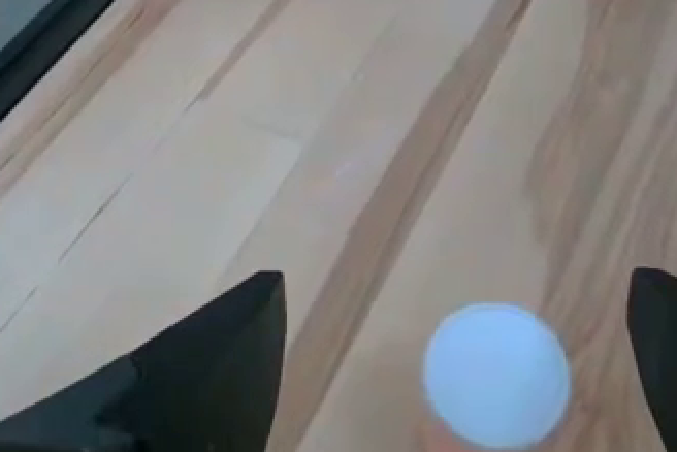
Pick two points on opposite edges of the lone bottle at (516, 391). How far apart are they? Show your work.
Real size ≈ 2.6 cm
Edge pixels: (422, 391), (570, 391)
Size in the image = 570 − 422 = 148 px
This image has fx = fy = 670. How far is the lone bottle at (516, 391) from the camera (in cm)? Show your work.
Depth = focal length × real size / size in the image = 670 × 2.6 / 148 = 11.8 cm
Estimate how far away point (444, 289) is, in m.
0.191
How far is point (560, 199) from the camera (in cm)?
20.6
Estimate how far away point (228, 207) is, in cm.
20.7
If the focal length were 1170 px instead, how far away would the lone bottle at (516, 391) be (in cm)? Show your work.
Depth = focal length × real size / size in the image = 1170 × 2.6 / 148 = 20.6 cm
